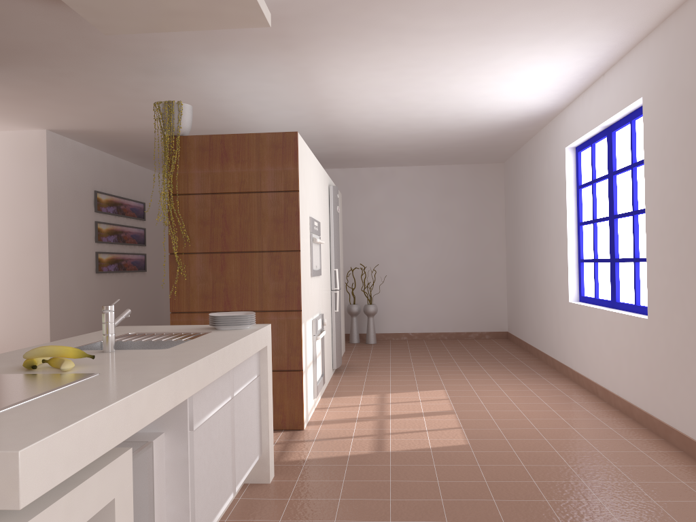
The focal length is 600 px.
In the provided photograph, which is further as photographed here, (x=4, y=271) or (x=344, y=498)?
(x=4, y=271)

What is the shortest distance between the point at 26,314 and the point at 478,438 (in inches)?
180

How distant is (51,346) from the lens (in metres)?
1.86

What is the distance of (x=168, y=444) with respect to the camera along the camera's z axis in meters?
2.02

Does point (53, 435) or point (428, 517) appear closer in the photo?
point (53, 435)

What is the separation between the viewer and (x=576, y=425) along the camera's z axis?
3991mm

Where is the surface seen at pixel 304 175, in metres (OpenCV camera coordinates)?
(-0.31, -0.61, 4.34)

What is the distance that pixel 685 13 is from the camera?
330 centimetres

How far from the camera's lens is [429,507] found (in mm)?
2714

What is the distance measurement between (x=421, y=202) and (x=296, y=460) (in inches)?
227

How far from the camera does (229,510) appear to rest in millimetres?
2723

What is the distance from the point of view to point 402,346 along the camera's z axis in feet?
26.0

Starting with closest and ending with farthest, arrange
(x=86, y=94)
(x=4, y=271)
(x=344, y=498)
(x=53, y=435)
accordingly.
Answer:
(x=53, y=435) → (x=344, y=498) → (x=86, y=94) → (x=4, y=271)

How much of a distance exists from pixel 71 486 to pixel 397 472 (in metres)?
2.18

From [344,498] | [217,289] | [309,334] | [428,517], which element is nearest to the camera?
[428,517]

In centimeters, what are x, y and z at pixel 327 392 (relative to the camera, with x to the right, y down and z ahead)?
(-18, 114, 520)

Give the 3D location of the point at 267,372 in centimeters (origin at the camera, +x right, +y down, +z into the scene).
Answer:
(-41, 56, 306)

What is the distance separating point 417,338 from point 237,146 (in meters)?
5.26

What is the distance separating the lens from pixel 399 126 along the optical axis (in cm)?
616

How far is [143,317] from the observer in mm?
8164

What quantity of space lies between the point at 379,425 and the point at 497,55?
264 cm

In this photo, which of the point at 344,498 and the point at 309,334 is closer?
the point at 344,498

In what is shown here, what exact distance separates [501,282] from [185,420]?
7111 mm
